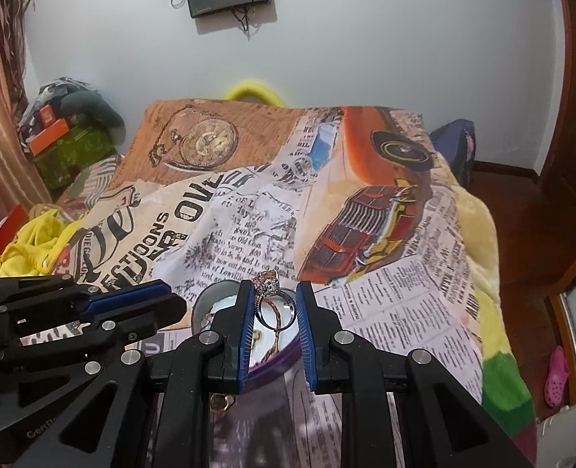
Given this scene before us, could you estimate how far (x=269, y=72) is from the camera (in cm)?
109.9

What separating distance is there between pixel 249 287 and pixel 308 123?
24.42 inches

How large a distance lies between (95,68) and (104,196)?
133.2 centimetres

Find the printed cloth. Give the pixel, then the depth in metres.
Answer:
[383,304], 0.221 metres

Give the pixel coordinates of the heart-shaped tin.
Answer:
(213, 304)

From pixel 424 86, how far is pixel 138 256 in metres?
1.42

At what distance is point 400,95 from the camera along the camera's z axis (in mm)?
1095

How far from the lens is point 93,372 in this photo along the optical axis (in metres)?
0.05

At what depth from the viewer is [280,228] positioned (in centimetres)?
28.9

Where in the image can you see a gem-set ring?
(273, 298)

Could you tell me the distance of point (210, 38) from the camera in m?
0.96

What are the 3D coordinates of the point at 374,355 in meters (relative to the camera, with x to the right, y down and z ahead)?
(0.027, 0.038, 0.070)

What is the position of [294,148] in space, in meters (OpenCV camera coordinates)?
(0.016, -0.192, 0.550)

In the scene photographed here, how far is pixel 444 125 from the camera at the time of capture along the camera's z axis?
1159 mm

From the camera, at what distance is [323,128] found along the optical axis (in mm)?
602

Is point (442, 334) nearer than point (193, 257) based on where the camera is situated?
Yes

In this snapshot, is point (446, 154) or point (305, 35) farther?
point (446, 154)

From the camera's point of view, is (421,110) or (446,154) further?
(421,110)

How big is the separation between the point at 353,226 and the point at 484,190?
57.12 inches

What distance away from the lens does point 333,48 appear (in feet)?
3.20
